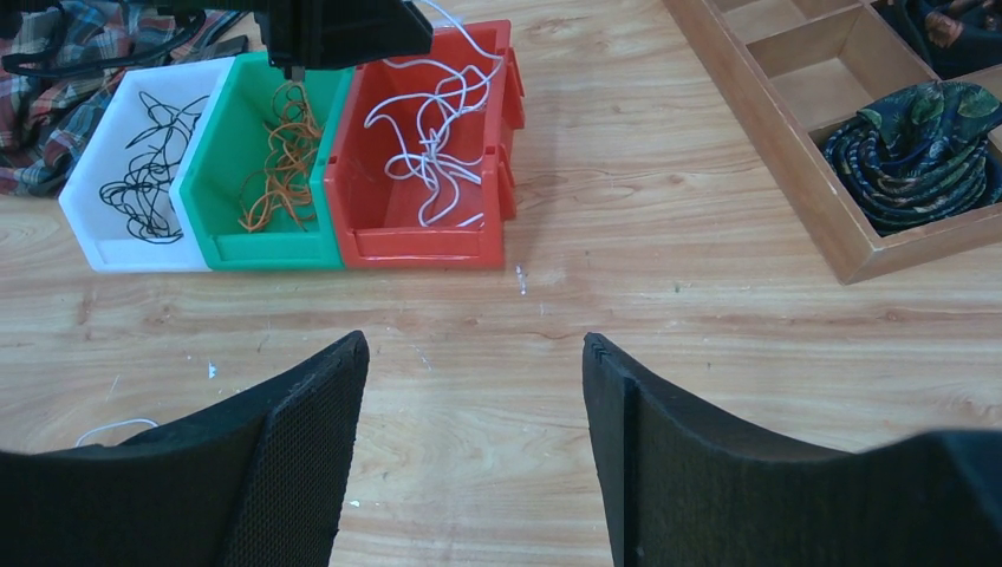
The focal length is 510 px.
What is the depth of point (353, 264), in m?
0.372
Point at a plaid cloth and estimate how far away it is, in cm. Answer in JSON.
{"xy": [50, 109], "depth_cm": 55.0}
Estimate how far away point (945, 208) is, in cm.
27.9
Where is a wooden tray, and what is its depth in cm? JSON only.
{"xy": [805, 58], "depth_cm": 37.7}
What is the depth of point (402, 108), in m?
0.435
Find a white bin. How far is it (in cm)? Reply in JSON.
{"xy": [179, 85], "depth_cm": 45.6}
